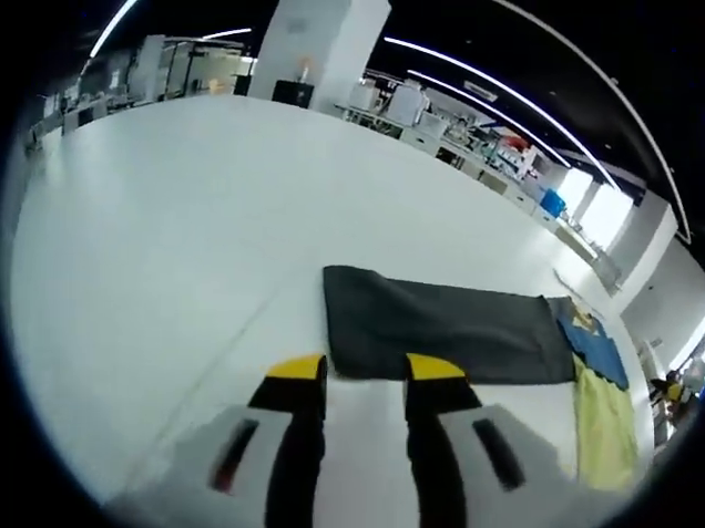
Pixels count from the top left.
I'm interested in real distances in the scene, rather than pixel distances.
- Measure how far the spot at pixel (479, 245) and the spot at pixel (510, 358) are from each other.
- About 8.3 inches, straight-line.
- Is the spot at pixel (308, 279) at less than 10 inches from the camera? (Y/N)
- Y.
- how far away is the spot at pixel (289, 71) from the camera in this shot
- 70.8 inches.
